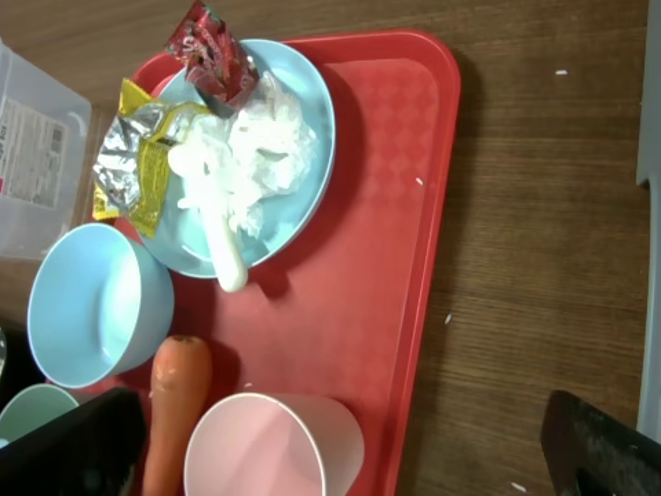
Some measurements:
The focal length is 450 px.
(1) Camera distance of point 150,323? Use millimetres.
Solution: 319 mm
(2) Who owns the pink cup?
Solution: The photo can't tell us who owns the pink cup.
(3) Report the point-to-point distance between the white spoon @ 229,265 and point 150,323. Use millimetres.
Solution: 77 mm
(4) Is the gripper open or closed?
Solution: It is open.
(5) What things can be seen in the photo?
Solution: A red tray, a light blue plate with crumpled wrappers, white tissue or plastic and a white utensil, blue, pink and green cups, a carrot, and a clear plastic container are on a wooden surface.
(6) How far away from the viewer does point 22,43 sit? Use millimetres.
Solution: 520 mm
(7) Which of the two, point 343,423 or the white spoon @ 229,265, is further from the camera?
Solution: The white spoon @ 229,265
